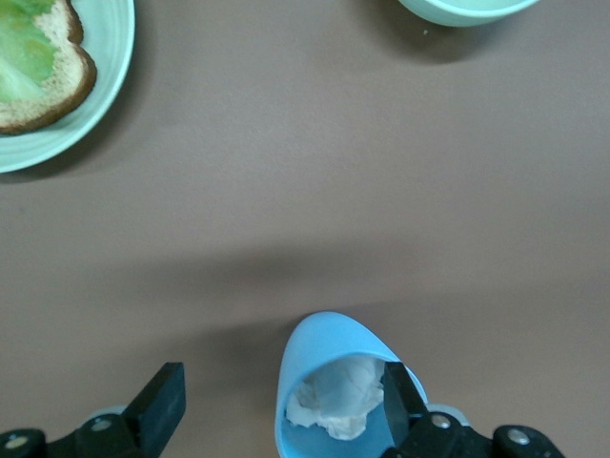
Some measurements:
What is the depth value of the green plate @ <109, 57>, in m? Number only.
0.239

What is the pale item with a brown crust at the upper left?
A slice of bread

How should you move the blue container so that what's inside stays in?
Keep its open end tilted up

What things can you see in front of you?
A slice of bread with something leafy and green on it, a light green plate, part of a light green bowl, and a blue container holding something white, held at your gripper.

